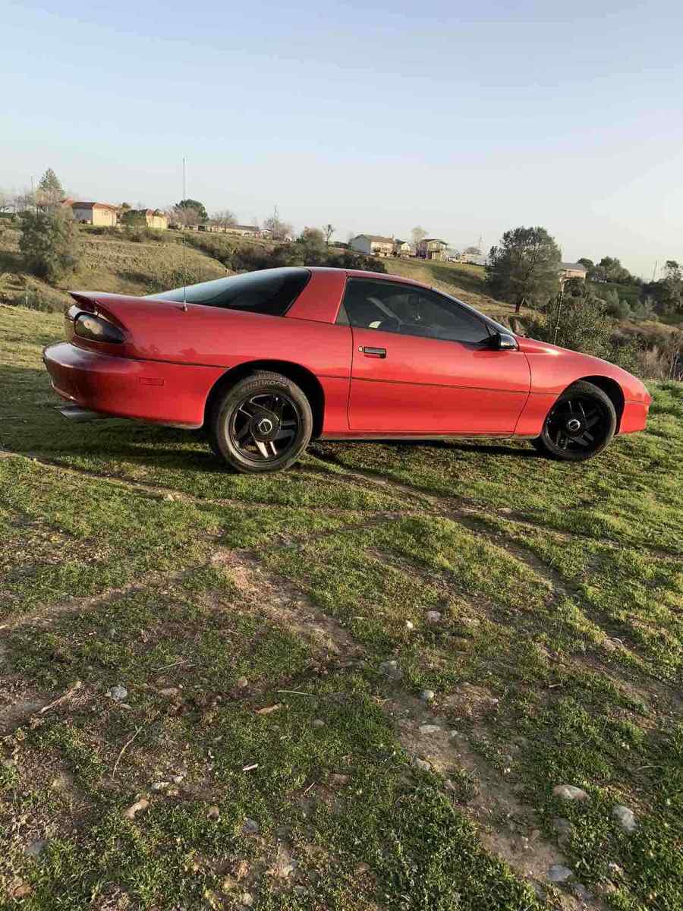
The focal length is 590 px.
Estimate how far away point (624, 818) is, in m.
1.767
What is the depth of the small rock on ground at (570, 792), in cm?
183.5
